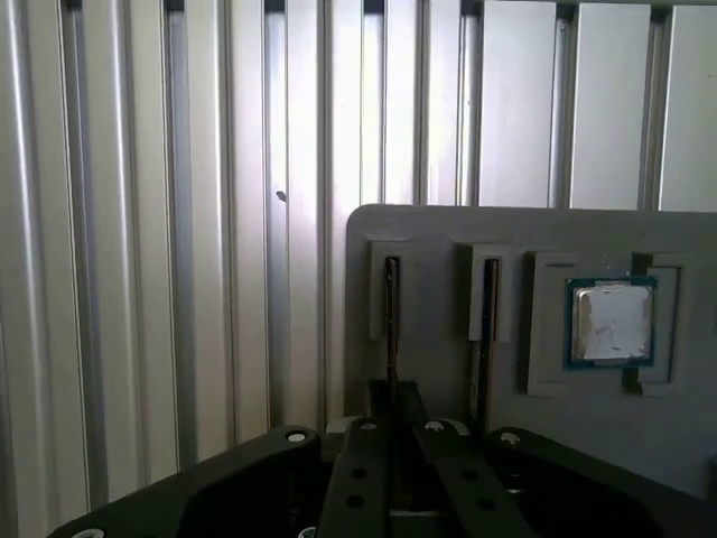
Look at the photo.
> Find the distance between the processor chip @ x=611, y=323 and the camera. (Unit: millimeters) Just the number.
172
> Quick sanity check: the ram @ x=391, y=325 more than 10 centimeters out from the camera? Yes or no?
Yes.
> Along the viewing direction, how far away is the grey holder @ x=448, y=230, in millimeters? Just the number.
176
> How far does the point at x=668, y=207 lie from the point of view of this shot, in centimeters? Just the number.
18.7
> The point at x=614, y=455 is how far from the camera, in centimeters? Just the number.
19.0
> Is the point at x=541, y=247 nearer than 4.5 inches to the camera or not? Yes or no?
No.
